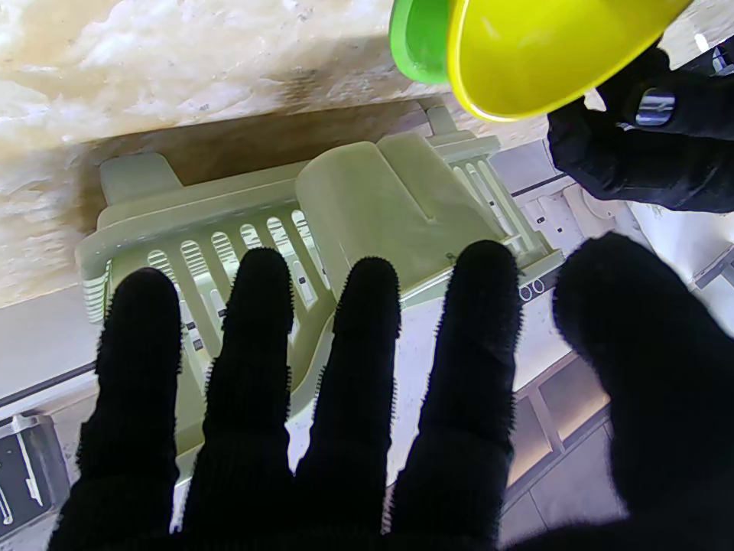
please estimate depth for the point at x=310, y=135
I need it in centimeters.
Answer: Maybe 35.5 centimeters.
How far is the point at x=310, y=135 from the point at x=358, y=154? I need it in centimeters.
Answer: That's roughly 11.6 centimeters.
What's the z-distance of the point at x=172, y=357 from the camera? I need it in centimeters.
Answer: It's about 8.6 centimeters away.
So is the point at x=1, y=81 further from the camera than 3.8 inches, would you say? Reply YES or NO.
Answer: YES
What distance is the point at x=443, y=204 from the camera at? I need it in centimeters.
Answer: Somewhere near 27.0 centimeters.
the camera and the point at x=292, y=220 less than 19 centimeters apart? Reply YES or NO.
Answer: NO
